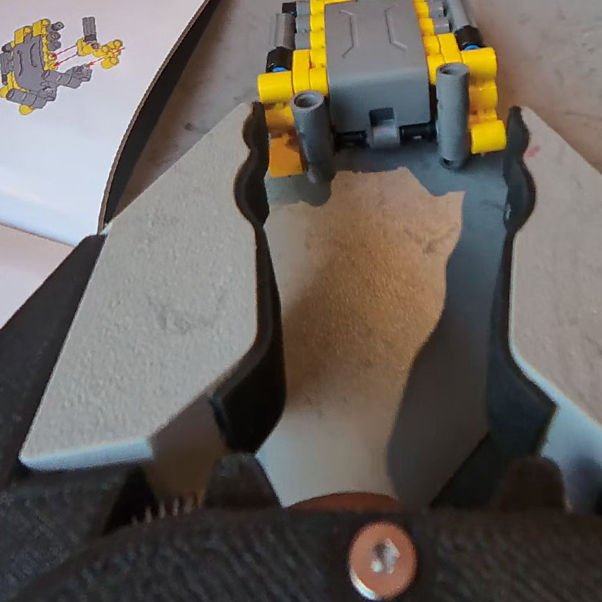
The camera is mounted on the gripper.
**What's the 3D distance the yellow-and-grey brick block located at <380, 70> to the point at <158, 83>?**
6.9 cm

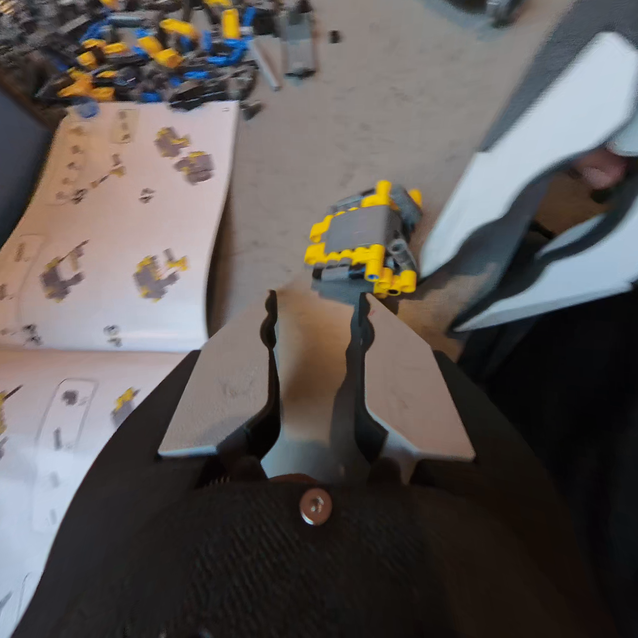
**What's the 3D distance the point at <38, 44> to the open instruction booklet located at <113, 224>?**
17.2 cm

